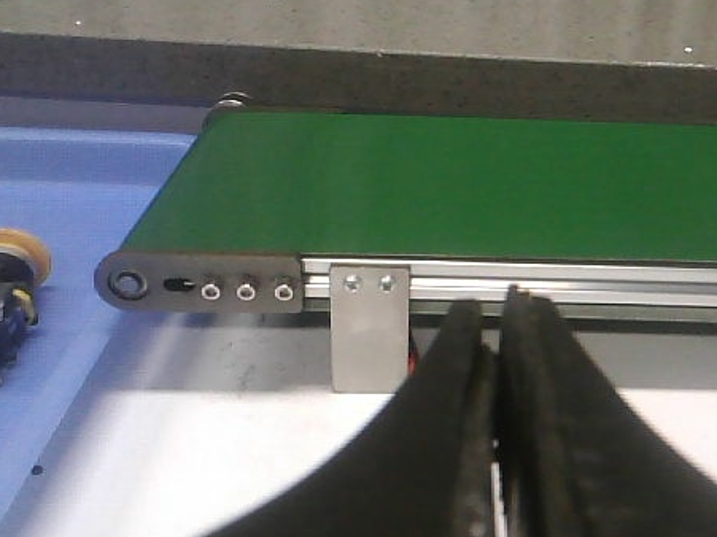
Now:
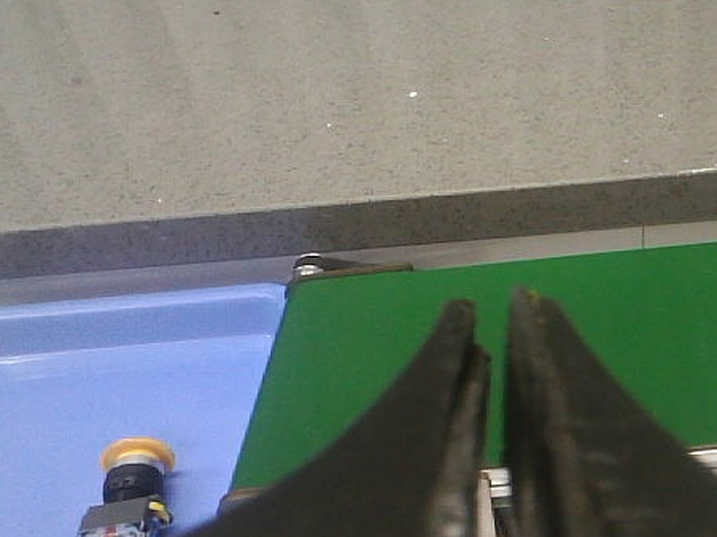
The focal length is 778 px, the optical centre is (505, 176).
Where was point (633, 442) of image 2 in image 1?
on the gripper
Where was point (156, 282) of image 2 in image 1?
[58, 114]
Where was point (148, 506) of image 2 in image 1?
[12, 292]
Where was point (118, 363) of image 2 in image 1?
[0, 193]
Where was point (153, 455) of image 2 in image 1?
[26, 252]
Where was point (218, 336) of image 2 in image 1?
[119, 182]
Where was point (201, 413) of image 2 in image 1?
[87, 242]
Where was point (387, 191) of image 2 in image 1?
[329, 43]
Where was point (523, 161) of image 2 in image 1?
[476, 39]
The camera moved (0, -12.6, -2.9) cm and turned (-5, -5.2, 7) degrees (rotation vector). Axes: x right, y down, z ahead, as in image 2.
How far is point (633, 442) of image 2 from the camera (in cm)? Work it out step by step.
Same point in image 1: it moves with the camera, so can't triangulate
Depth ≈ 7.8 cm
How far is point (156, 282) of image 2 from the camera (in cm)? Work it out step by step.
Same point in image 1: (58, 114)
Lens distortion: small
Without the rotation = (58, 114) rotated by (5, 5.2, -7) degrees = (136, 99)
Shift in y = 99 - 282 = -183 px
Pixels from centre = 99 - 176 = -77 px
Depth = (focal length * move down - pixels from centre * move ahead) / shift = (778 * (-12.6) - (-77) * (-2.9)) / (-183) = (-9802.8 - 223.3) / (-183) = -10026.1 / (-183) = 54.8 cm
